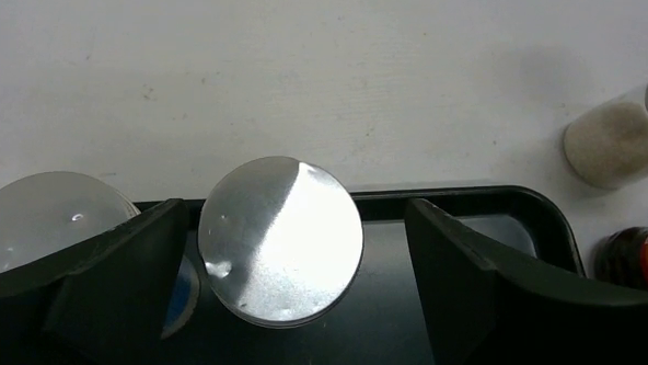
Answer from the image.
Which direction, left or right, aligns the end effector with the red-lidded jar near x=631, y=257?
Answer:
right
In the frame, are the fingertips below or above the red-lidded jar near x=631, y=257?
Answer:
above
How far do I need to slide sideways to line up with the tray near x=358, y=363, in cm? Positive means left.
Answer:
-3.7
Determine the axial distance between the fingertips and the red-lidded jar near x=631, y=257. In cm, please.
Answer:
4.7
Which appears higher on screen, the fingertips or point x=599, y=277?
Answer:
the fingertips
